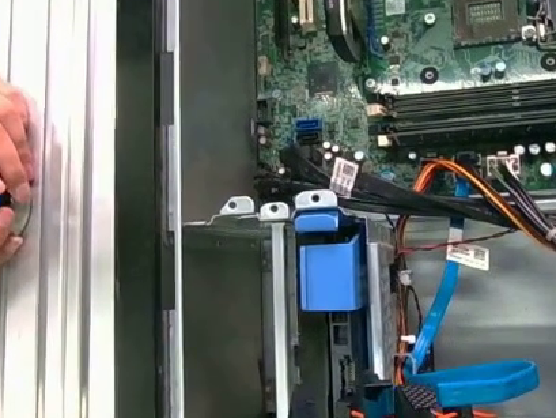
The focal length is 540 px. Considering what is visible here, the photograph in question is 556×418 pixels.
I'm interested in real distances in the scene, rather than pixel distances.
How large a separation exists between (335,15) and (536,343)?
9.37 inches

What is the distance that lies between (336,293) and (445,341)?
17.0 centimetres

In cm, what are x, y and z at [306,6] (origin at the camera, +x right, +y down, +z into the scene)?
(2.0, -14.0, 36.9)

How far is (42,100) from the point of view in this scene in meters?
0.473

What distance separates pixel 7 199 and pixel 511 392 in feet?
1.321

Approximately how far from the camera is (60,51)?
47.3cm

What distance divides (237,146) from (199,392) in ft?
0.464

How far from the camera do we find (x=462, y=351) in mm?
345

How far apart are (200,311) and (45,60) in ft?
1.005

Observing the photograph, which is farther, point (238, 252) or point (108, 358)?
point (108, 358)

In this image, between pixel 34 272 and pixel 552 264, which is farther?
pixel 34 272

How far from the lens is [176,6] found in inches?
9.39

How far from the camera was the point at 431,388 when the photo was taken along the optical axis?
6.07 inches

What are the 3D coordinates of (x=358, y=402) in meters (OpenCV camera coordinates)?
(0.031, 0.075, 0.209)

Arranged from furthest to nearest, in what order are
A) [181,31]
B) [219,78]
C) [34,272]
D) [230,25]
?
1. [34,272]
2. [230,25]
3. [219,78]
4. [181,31]

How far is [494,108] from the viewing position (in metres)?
0.326

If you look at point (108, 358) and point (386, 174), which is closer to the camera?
point (386, 174)

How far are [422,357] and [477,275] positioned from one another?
0.094 metres

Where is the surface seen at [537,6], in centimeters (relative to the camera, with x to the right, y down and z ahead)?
(16.6, -13.0, 32.9)

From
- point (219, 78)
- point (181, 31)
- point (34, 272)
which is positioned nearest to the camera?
point (181, 31)

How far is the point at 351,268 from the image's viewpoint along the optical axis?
213 mm

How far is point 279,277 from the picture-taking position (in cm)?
22.5

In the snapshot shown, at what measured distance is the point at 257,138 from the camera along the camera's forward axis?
0.373 meters
